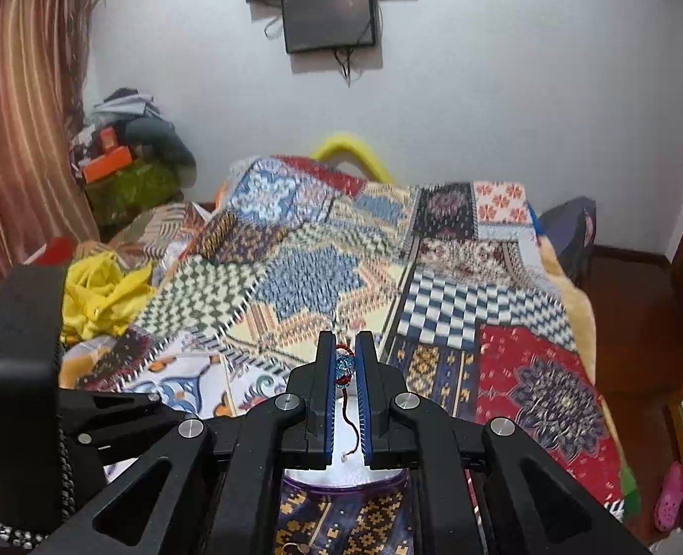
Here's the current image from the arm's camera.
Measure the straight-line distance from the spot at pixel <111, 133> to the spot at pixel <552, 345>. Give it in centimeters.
176.6 centimeters
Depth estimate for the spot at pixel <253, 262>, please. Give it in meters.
0.493 meters
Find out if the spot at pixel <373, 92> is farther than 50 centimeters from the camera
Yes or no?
Yes
